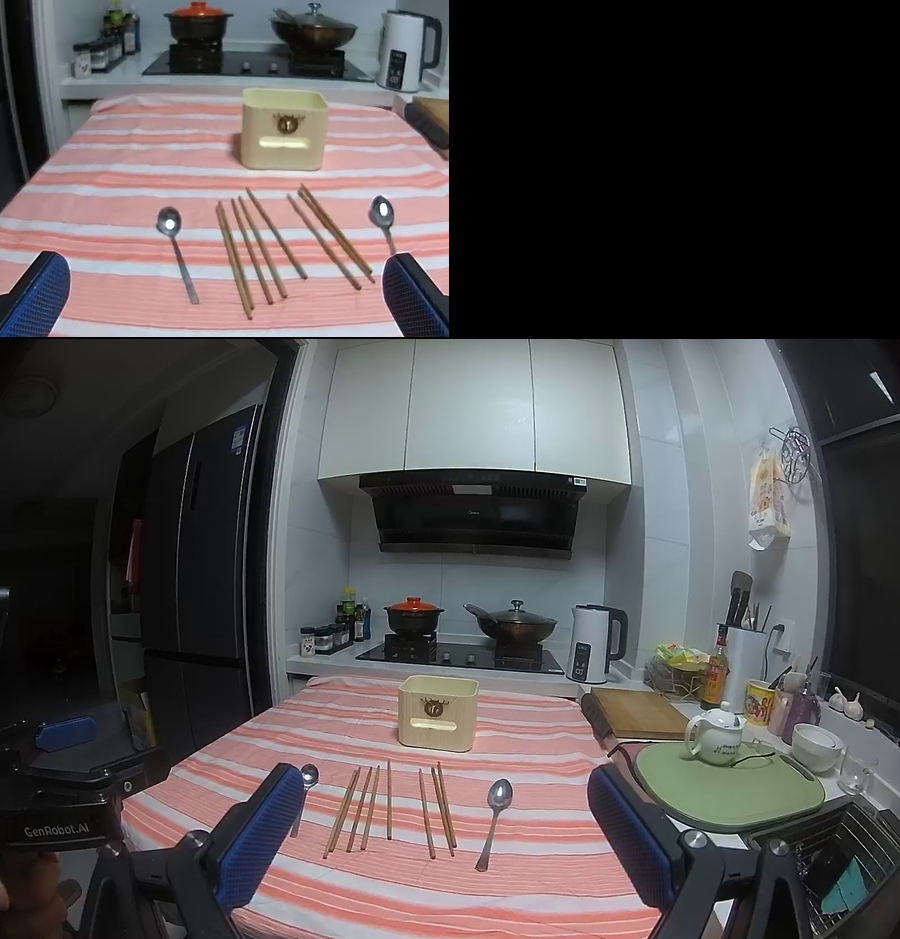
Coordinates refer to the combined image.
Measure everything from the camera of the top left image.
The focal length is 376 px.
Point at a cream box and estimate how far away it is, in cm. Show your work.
Pixel: (283, 135)
Opposite edges: (241, 127), (327, 132)
Span in pixels = sqrt((327 - 241)^2 + (132 - 127)^2) = 86 px
True span ≈ 16.0 cm
Depth = focal length * true span / span in pixels = 376 * 16.0 / 86 = 70.0 cm
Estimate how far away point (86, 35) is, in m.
1.26
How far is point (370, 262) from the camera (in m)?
0.47
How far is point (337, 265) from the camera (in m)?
0.46
